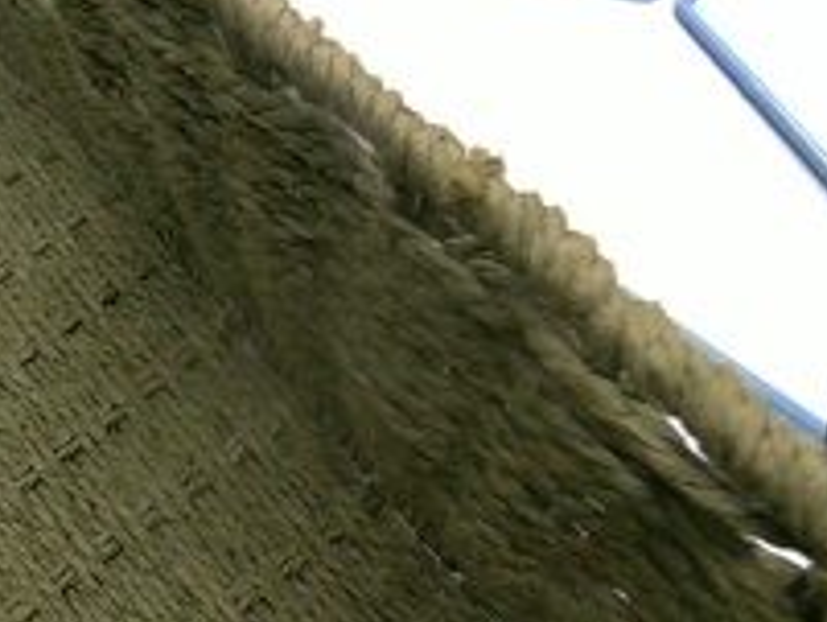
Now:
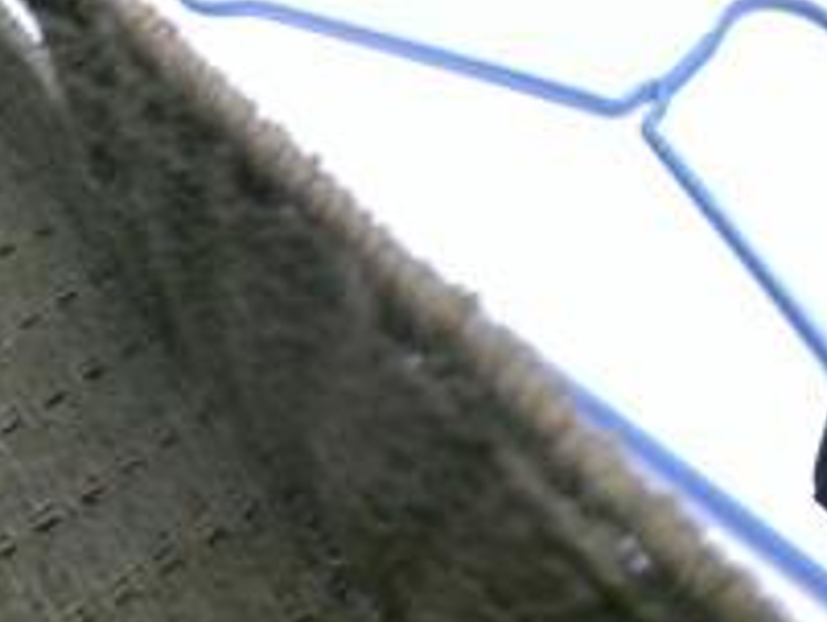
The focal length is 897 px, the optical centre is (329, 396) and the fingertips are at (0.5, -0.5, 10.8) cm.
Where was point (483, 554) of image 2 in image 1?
[519, 452]
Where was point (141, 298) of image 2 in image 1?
[155, 219]
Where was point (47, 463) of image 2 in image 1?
[69, 393]
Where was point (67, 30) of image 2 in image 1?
out of view
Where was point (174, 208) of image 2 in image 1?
[175, 106]
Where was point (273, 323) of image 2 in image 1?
[286, 222]
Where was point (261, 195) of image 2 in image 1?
[262, 76]
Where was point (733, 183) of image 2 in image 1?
[776, 59]
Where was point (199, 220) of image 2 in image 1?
[201, 116]
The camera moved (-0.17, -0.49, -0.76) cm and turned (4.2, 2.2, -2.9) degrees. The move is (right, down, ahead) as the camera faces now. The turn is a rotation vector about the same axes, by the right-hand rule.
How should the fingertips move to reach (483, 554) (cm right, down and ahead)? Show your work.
Match in image 1: (519, 452)
Lens distortion: small
Without the rotation = (519, 452) rotated by (-4.2, -2.2, 2.9) degrees = (480, 526)
Shift in y = 526 - 554 = -28 px
Pixels from centre = 526 - 396 = 130 px
Depth = (focal length * move down - pixels from centre * move ahead) / shift = (897 * (-0.49) - 130 * (-0.76)) / (-28) = (-439.53 - (-98.8)) / (-28) = -340.73 / (-28) = 12.2 cm
Right of the camera = (x - centre x) * depth / focal length = (483 - 329) * 12.2 / 897 = 2.1 cm
Down from the camera = (y - centre y) * depth / focal length = (554 - 396) * 12.2 / 897 = 2.1 cm
Offset = (right, down, depth) - fingertips = (2.1, 2.1, 12.2) - (0.5, -0.5, 10.8) = (1.6, 2.6, 1.4) cm
Between the fingers? no
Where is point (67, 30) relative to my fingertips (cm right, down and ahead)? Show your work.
Match in image 1: out of view, so can't triangulate
Estimated depth: about 14.3 cm
Right of the camera = (x - centre x) * depth / focal length = (67 - 329) * 14.3 / 897 = -4.2 cm
Down from the camera = (y - centre y) * depth / focal length = (30 - 396) * 14.3 / 897 = -5.8 cm
Offset = (right, down, depth) - fingertips = (-4.2, -5.8, 14.3) - (0.5, -0.5, 10.8) = (-4.7, -5.3, 3.5) cm
Between the fingers? no
